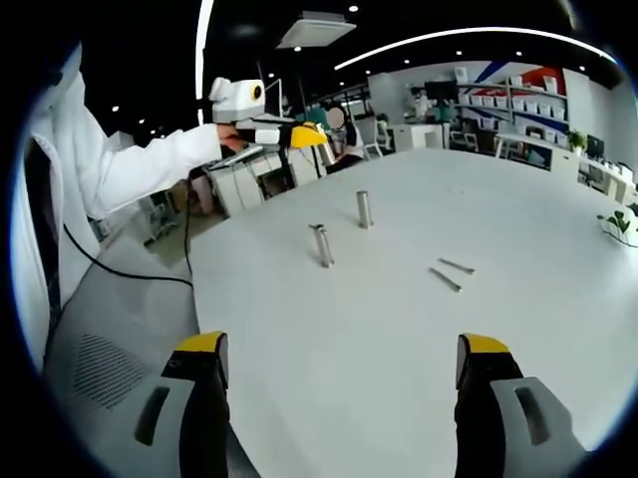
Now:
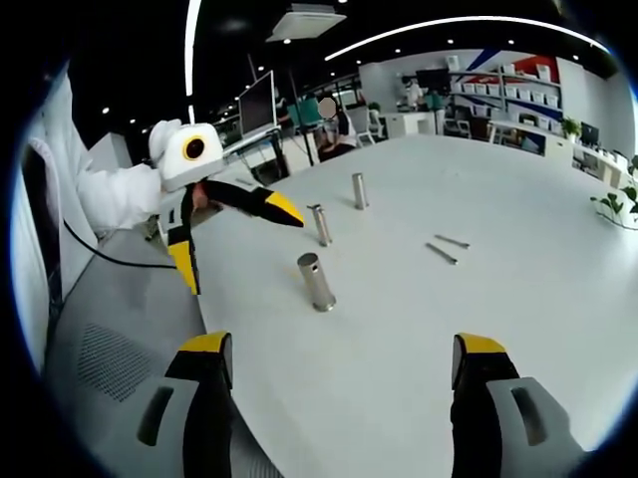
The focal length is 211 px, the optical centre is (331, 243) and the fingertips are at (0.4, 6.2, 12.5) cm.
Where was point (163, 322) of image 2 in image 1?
[160, 333]
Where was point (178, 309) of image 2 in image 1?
[176, 322]
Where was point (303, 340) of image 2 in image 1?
[302, 359]
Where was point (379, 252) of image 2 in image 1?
[382, 275]
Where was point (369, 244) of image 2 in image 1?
[372, 266]
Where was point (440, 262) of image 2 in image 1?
[444, 289]
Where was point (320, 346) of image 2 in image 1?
[319, 367]
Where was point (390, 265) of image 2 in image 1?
[392, 290]
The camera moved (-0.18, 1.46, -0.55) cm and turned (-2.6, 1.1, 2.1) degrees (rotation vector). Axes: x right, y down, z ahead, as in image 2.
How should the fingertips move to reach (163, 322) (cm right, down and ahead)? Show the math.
In image 1: (160, 333)
Lens distortion: too large to triangulate
Depth by eye ≈ 20.3 cm
Right of the camera ≈ -22.6 cm
Down from the camera ≈ 10.7 cm
From the fingertips = (right, down, depth) - fingertips = (-22.6, 10.7, 20.3) - (0.4, 6.2, 12.5) = (-23.0, 4.5, 7.8) cm
Between the fingers? no
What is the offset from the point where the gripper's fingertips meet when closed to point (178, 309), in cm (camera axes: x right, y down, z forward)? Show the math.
In image 1: (176, 322)
Lens distortion: too large to triangulate
Depth by eye ≈ 24.3 cm
Right of the camera ≈ -22.7 cm
Down from the camera ≈ 9.8 cm
From the fingertips = (right, down, depth) - fingertips = (-22.7, 9.8, 24.3) - (0.4, 6.2, 12.5) = (-23.1, 3.6, 11.8) cm
Between the fingers? no
